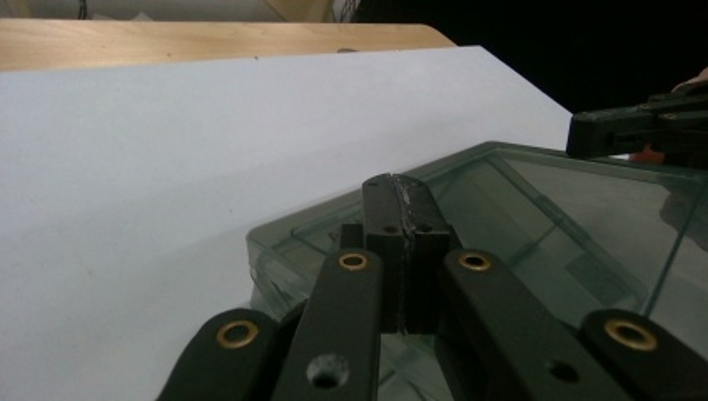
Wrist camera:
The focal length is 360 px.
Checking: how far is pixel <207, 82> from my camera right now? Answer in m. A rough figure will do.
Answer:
0.27 m.
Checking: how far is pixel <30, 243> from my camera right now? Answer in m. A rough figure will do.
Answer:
0.16 m.
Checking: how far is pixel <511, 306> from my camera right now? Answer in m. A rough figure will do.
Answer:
0.06 m.
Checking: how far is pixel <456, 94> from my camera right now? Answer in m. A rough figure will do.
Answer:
0.41 m.
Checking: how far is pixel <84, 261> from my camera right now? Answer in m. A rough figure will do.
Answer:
0.16 m.
